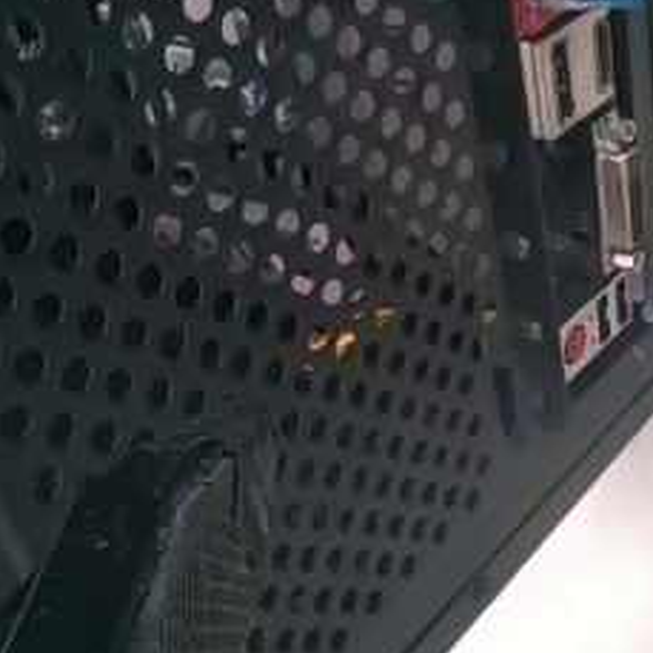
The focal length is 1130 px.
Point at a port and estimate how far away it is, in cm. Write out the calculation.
Location: (560, 67)
Opposite edges: (564, 27), (570, 127)
Span in the image = sqrt((570 - 564)**2 + (127 - 27)**2) = 100 px
Actual span ~ 2.0 cm
Depth = focal length * actual span / span in the image = 1130 * 2.0 / 100 = 22.6 cm
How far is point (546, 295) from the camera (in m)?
0.226
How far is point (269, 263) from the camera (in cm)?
17.1
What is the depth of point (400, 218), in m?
0.189
